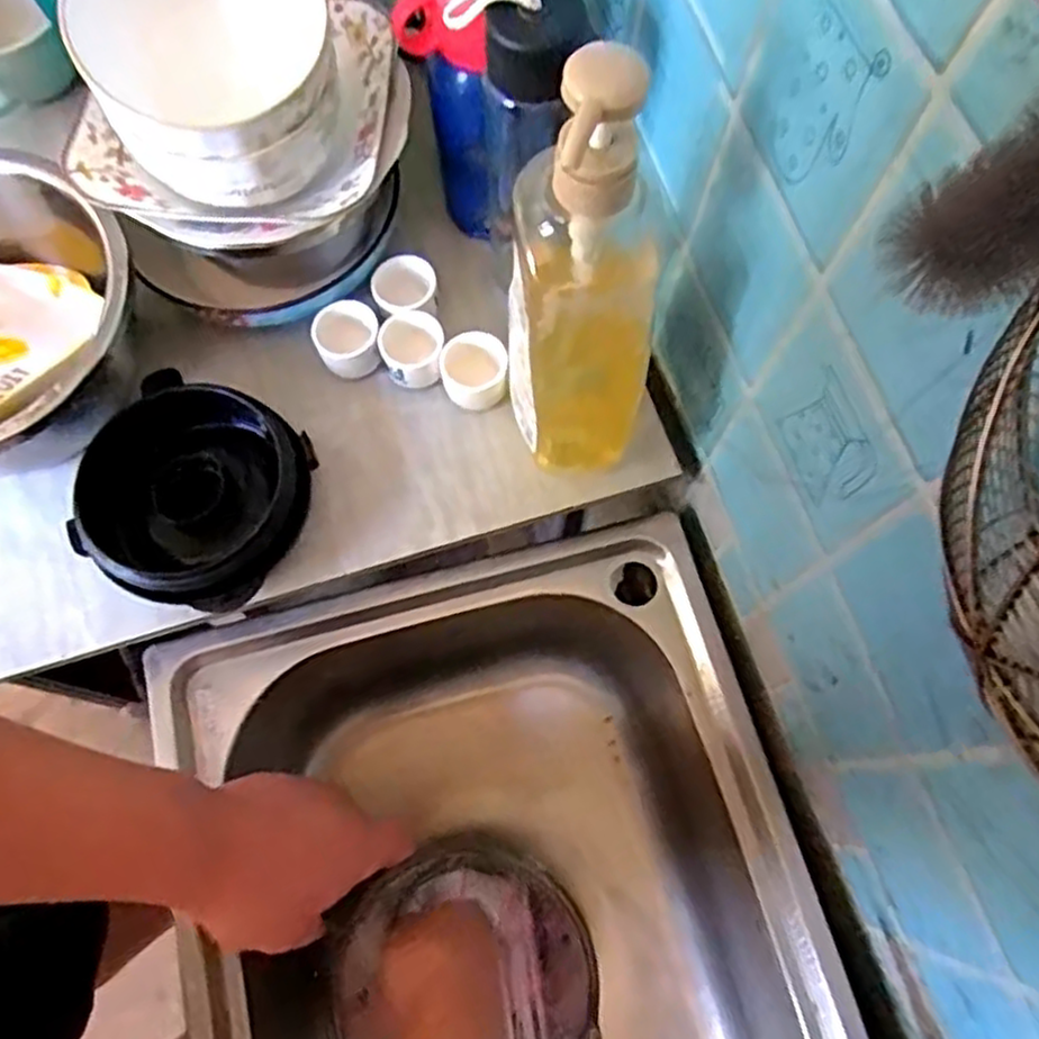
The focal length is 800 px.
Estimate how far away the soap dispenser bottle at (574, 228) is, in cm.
39.8
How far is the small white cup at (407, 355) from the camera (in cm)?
54.1
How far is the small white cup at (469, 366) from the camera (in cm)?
53.2
